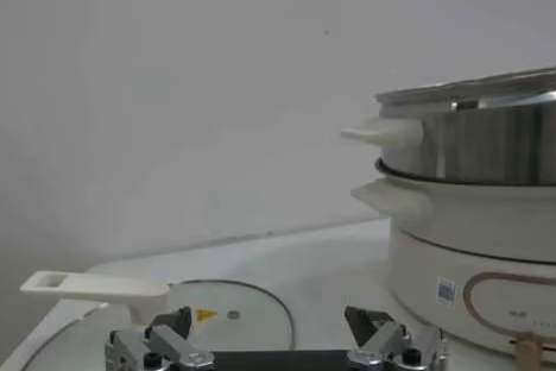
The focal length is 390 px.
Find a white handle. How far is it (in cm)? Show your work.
Pixel: (141, 294)
Edges: (22, 287), (166, 304)
Apparent span = √((166 - 22)² + (304 - 287)²) = 145 px
True span ≈ 14.0 cm
Distance from the camera = focal length · true span / apparent span = 390 · 14.0 / 145 = 37.7 cm
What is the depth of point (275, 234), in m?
0.715
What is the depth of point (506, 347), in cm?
31.0
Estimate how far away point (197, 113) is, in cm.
64.6
